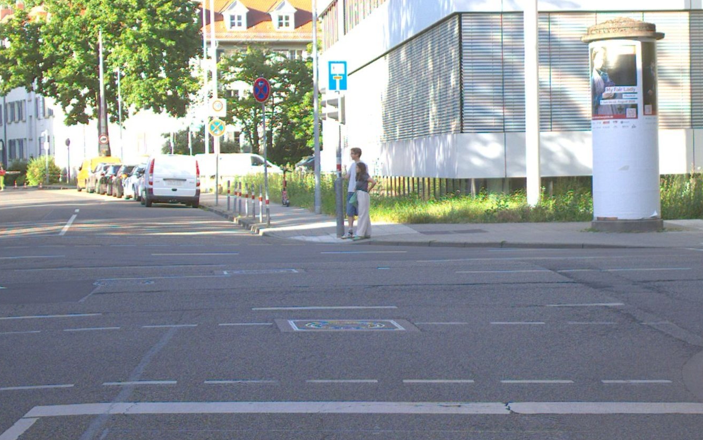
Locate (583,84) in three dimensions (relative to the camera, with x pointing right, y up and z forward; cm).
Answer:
(604, 350, 4715)

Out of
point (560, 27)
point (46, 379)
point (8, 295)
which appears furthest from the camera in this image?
point (560, 27)

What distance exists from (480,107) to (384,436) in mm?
36899

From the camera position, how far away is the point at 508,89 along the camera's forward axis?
47015mm

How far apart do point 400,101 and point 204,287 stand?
143 feet

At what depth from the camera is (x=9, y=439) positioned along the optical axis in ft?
34.1

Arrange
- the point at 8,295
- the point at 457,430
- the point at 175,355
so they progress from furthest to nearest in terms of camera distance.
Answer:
the point at 8,295, the point at 175,355, the point at 457,430

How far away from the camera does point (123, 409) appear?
11398mm

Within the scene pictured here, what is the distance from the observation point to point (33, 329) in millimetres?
17123

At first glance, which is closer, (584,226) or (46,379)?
(46,379)

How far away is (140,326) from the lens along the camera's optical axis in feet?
55.8

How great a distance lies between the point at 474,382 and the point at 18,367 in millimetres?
3742

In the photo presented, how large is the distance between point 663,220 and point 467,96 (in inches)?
532

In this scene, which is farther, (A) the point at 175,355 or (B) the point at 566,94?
(B) the point at 566,94

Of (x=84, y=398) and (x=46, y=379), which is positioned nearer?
(x=84, y=398)

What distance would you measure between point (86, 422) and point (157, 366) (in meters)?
2.80

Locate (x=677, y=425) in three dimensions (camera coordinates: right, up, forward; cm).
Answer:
(197, -123, 1094)

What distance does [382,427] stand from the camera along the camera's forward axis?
10819 mm

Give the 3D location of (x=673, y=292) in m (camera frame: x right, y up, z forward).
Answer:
(3.63, -0.81, 20.46)

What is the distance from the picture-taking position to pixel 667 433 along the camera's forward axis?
10.6 metres

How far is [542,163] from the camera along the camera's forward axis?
46980 millimetres

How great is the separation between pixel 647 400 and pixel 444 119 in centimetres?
4214

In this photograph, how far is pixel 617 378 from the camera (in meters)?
13.2
